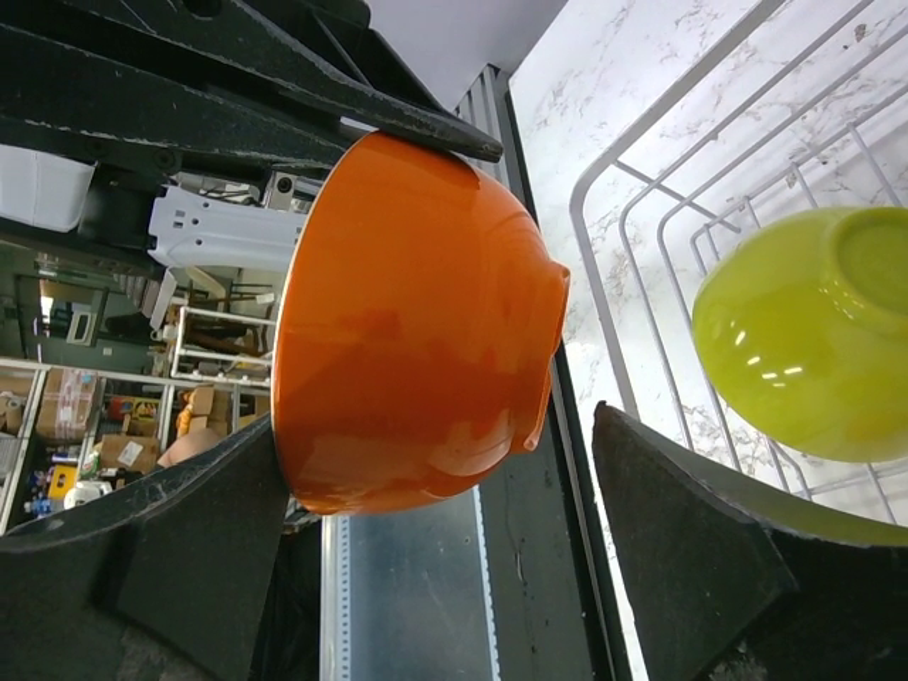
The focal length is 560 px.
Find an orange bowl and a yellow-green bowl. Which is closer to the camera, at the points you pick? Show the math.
Orange bowl: pixel (423, 304), depth: about 12.4 cm
Yellow-green bowl: pixel (802, 315), depth: about 20.7 cm
Compare the depths: 12.4 < 20.7
Answer: orange bowl
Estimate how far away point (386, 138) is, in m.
0.140
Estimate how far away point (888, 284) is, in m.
0.192
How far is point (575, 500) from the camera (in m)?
0.449
